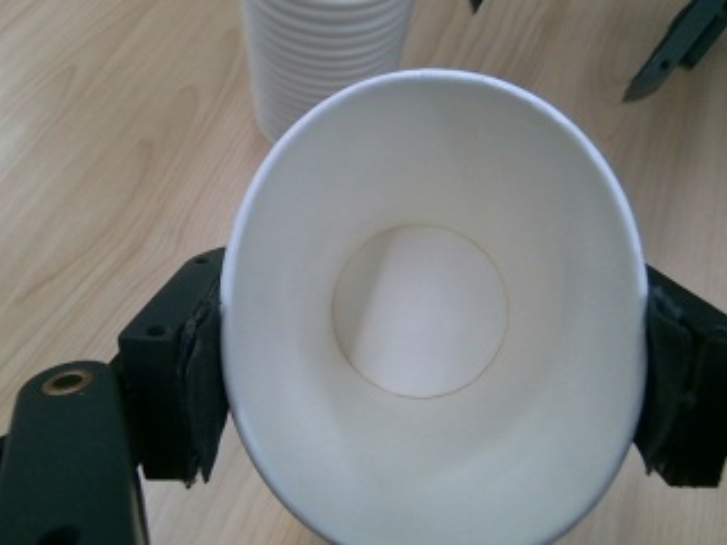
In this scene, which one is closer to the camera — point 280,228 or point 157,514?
point 280,228

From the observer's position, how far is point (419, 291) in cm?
13.3

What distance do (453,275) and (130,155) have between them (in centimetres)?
19.2

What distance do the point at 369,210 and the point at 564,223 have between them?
0.045 metres

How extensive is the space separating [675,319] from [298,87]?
0.176m

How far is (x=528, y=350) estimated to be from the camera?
0.110 metres

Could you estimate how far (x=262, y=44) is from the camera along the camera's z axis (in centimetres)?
19.9

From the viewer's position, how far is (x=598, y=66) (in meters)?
0.308

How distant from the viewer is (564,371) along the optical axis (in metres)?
0.095

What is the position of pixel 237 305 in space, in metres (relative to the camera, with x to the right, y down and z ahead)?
(-0.022, 0.006, 0.084)

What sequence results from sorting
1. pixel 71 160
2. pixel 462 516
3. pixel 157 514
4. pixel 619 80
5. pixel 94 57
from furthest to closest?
pixel 619 80 → pixel 94 57 → pixel 71 160 → pixel 157 514 → pixel 462 516

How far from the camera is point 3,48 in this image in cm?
26.3

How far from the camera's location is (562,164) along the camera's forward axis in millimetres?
88

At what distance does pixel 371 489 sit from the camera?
0.287 feet

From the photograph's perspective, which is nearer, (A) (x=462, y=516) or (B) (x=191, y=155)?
(A) (x=462, y=516)

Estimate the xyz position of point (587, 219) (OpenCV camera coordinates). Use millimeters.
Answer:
(40, -10, 88)

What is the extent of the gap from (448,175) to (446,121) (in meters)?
0.016

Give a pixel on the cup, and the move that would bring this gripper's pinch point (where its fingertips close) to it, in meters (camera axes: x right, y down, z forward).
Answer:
[423,307], offset (0.007, 0.003, 0.021)
